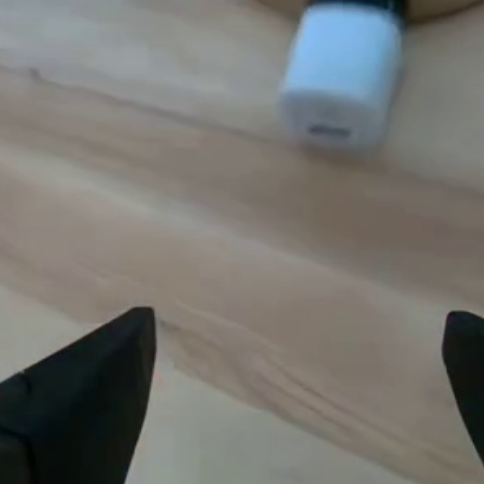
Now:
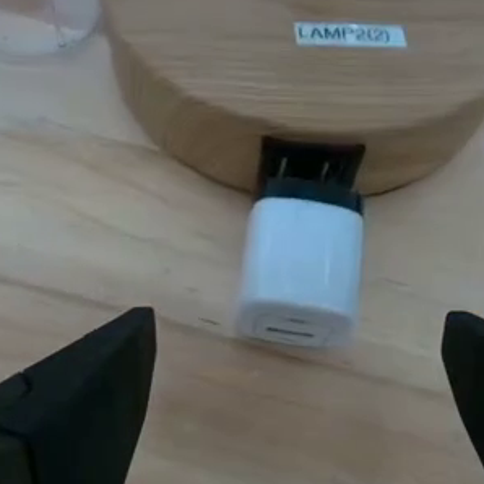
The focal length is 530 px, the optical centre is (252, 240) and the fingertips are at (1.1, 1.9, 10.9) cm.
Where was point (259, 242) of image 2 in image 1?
[299, 46]
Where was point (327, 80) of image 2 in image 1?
out of view
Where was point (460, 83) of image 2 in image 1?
out of view
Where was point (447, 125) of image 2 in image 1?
out of view
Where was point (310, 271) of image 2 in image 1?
[339, 66]
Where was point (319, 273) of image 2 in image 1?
[347, 68]
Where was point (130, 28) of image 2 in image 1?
out of view
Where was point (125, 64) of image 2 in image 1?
out of view
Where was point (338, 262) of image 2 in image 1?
[367, 57]
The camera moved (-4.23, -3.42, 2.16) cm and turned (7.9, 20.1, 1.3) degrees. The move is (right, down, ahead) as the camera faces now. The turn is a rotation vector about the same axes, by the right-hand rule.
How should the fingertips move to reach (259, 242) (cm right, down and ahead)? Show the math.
Same point in image 1: (299, 46)
Lens distortion: small
With the camera's turn undone = (299, 46) rotated by (-7.9, -20.1, -1.3) degrees = (108, 122)
Parallax in x = 108 − 259 = -151 px
Pixels from centre = 108 − 252 = -144 px
Depth = (focal length × move right − pixels from centre × move ahead) / parallax = (530 × (-4.23) − (-144) × 2.16) / (-151) = (-2241.9 − (-311.04)) / (-151) = -1930.86 / (-151) = 12.8 cm
Right of the camera = (x − centre x) × depth / focal length = (259 − 252) × 12.8 / 530 = 0.2 cm
Down from the camera = (y − centre y) × depth / focal length = (242 − 240) × 12.8 / 530 = 0.0 cm
Offset = (right, down, depth) − fingertips = (0.2, 0.0, 12.8) − (1.1, 1.9, 10.9) = (-0.9, -1.9, 1.9) cm
Would closing now pinch that exact spot? no
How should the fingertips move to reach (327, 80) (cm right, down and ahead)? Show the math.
Same point in image 1: out of view, so can't triangulate
Depth ≈ 15.0 cm
Right of the camera = (x − centre x) × depth / focal length = (327 − 252) × 15.0 / 530 = 2.1 cm
Down from the camera = (y − centre y) × depth / focal length = (80 − 240) × 15.0 / 530 = -4.5 cm
Offset = (right, down, depth) − fingertips = (2.1, -4.5, 15.0) − (1.1, 1.9, 10.9) = (1.0, -6.4, 4.1) cm
Would closing now pinch that exact spot? no
